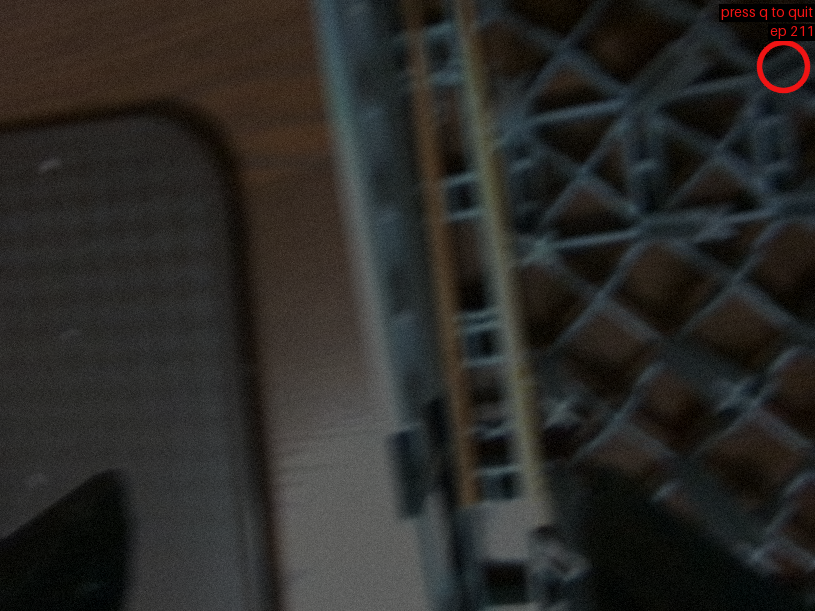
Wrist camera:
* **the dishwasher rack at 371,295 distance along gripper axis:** 12 cm
